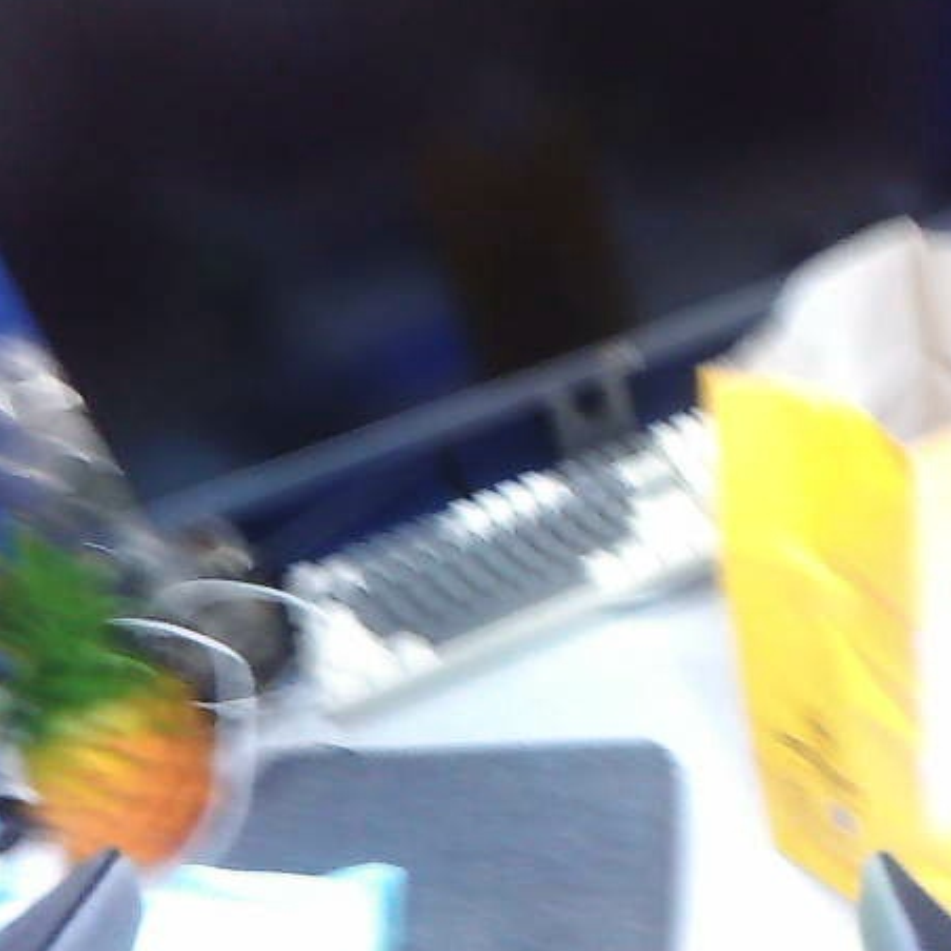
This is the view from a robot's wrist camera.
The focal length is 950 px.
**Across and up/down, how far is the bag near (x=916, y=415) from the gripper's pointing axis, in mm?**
right by 162 mm / down by 112 mm

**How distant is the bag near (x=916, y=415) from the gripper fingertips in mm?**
~400 mm

